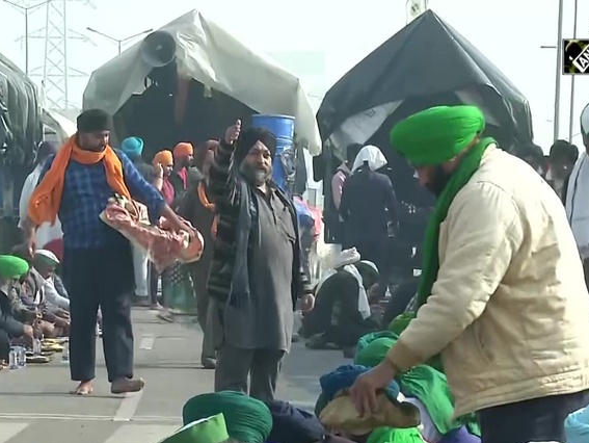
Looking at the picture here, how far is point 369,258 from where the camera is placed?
15.3 meters

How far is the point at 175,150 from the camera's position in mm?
17157

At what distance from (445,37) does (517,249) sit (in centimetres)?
1279

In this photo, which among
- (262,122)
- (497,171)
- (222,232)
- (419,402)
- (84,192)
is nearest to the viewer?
(497,171)

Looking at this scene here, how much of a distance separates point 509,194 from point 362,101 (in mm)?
12766

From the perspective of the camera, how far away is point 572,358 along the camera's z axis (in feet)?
15.8

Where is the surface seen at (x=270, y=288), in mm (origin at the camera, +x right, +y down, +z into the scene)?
(-125, 351, 7936)

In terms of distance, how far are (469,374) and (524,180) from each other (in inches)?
25.4

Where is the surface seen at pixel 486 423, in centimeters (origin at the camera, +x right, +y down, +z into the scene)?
(62, 66, 492)

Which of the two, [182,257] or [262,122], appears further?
[262,122]

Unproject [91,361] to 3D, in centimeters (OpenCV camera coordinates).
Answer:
(-130, 90, 971)

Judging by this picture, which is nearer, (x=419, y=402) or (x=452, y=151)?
(x=452, y=151)

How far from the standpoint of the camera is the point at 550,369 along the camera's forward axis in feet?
15.7

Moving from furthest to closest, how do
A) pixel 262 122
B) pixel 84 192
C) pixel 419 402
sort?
1. pixel 262 122
2. pixel 84 192
3. pixel 419 402

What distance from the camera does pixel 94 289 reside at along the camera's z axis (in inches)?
376

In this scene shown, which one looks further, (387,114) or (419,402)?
(387,114)

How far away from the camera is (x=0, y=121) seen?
53.3 feet

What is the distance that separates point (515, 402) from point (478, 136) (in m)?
0.87

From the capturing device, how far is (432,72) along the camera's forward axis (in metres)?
17.1

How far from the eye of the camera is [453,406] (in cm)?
568

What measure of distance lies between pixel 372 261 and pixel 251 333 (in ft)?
24.4

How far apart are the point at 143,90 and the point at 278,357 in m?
10.6

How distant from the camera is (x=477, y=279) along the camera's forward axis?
183 inches
